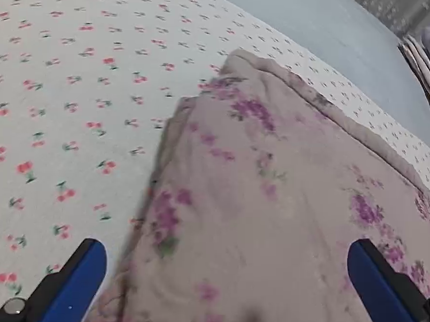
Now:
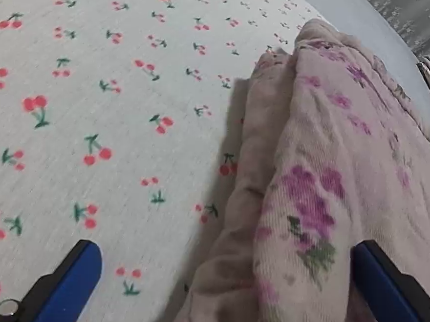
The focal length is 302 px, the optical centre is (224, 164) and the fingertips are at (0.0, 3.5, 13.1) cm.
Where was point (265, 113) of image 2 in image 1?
[168, 152]
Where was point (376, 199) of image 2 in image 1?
[231, 205]
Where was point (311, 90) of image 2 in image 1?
[189, 135]
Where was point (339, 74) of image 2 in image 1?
[217, 115]
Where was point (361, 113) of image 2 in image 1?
[227, 145]
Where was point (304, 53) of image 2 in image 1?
[199, 99]
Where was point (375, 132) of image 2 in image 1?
[240, 157]
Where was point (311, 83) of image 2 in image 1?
[191, 128]
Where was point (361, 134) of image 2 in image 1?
[221, 161]
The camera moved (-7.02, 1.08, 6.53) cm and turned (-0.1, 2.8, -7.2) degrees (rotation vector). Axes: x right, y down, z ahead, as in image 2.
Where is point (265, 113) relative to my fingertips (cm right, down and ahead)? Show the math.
Match in image 1: (168, 152)
Lens distortion: small
Without the rotation = (168, 152) rotated by (0.1, -2.8, 7.2) degrees = (155, 143)
Disparity in x = 155 - 265 = -110 px
Pixels from centre = 155 - 224 = -69 px
Depth = (focal length * move right - pixels from centre * move ahead) / disparity = (302 * (-7.02) - (-69) * 6.53) / (-110) = (-2120.04 - (-450.57)) / (-110) = -1669.47 / (-110) = 15.2 cm
Right of the camera = (x - centre x) * depth / focal length = (265 - 224) * 15.2 / 302 = 2.1 cm
Down from the camera = (y - centre y) * depth / focal length = (113 - 164) * 15.2 / 302 = -2.6 cm
Offset = (right, down, depth) - fingertips = (2.1, -2.6, 15.2) - (0.0, 3.5, 13.1) = (2.1, -6.1, 2.1) cm
Between the fingers? no
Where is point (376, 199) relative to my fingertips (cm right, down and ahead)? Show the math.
Match in image 1: (231, 205)
Lens distortion: too large to triangulate
Estimated depth ~ 12.0 cm
Right of the camera ~ 6.7 cm
Down from the camera ~ 1.5 cm
Offset = (right, down, depth) - fingertips = (6.7, 1.5, 12.0) - (0.0, 3.5, 13.1) = (6.7, -2.0, -1.1) cm
Between the fingers? no
